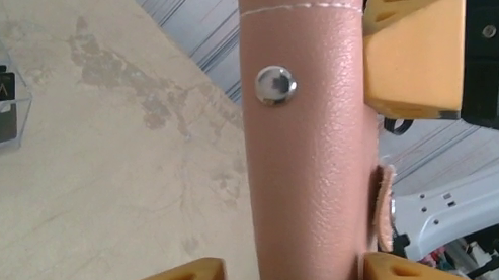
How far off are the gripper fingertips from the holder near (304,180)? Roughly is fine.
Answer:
About 0.03 meters
